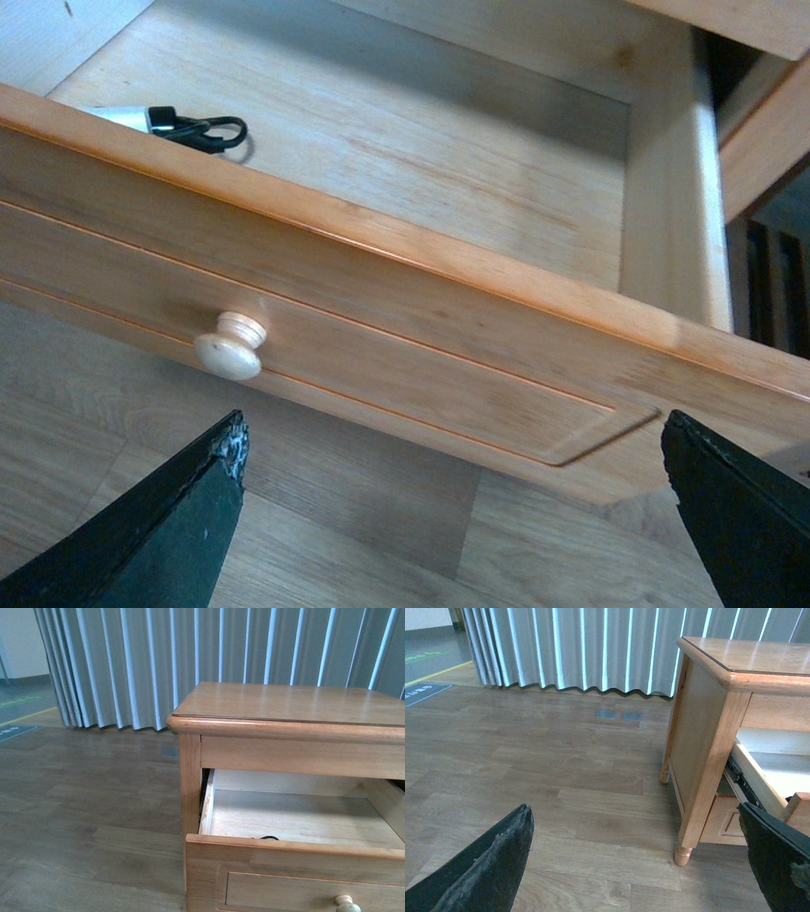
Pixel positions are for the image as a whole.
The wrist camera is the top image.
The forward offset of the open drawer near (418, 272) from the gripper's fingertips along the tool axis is 46 mm.
